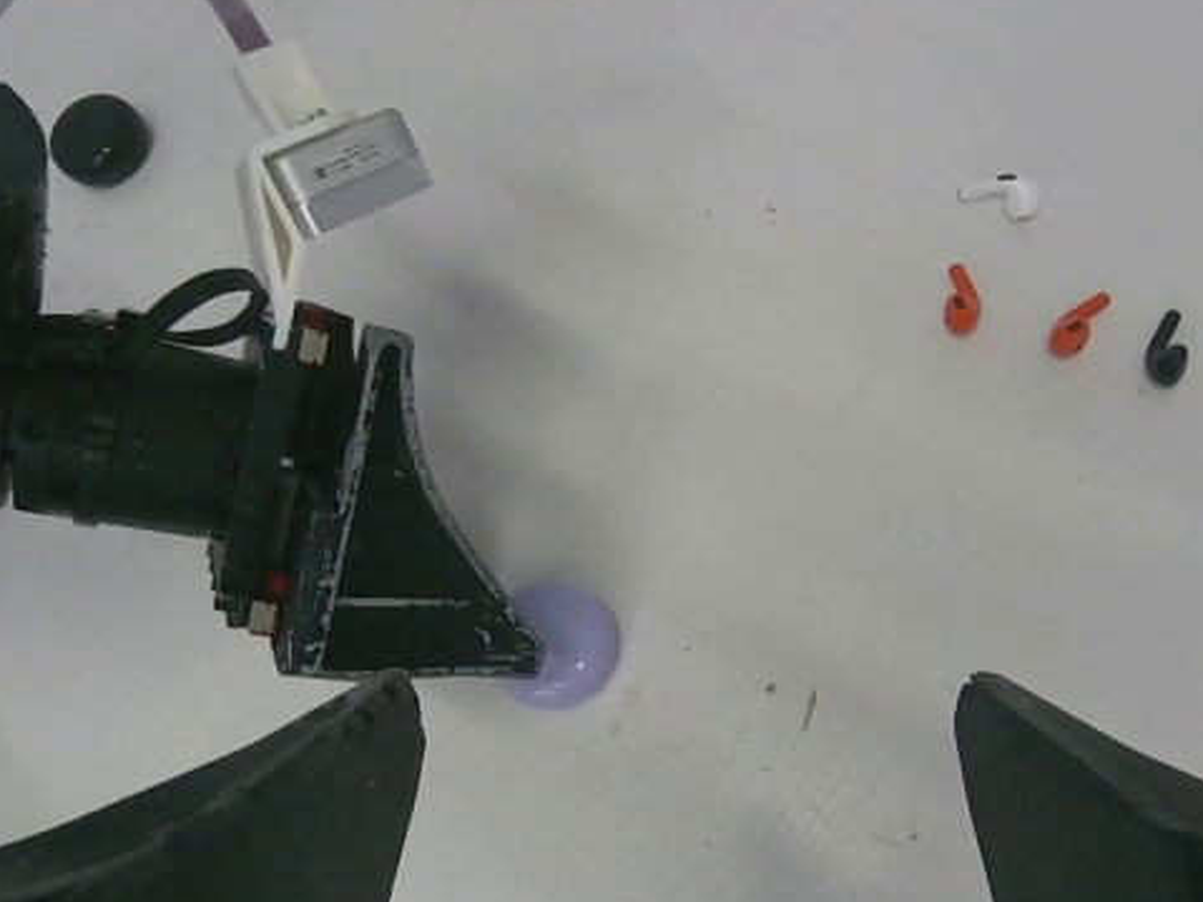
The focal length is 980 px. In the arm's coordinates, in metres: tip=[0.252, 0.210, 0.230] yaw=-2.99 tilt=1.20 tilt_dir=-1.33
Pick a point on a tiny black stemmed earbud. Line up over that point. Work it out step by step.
Tiny black stemmed earbud: at (1166, 358)
Spot straight below the gripper: (814, 805)
Offset right in the image: about 0.135 m
Offset up in the image: about 0.158 m
Image right, in the arm's axes = (cos(yaw), sin(yaw)) = (cos(-2.99), sin(-2.99)) = (-0.989, -0.151)
Image up, in the arm's axes = (-sin(yaw), cos(yaw)) = (0.151, -0.989)
Move = offset right * image right + offset up * image up = 0.135 * (-0.989, -0.151) + 0.158 * (0.151, -0.989) = (-0.110, -0.177) m
New position = tip + move = (0.252, 0.210) + (-0.110, -0.177) = (0.142, 0.033) m
Length of the move = sqrt((-0.110)^2 + (-0.177)^2) = 0.208 m
Lined up before moving (within 0.02 m)? 0.208 >= 0.02, so no
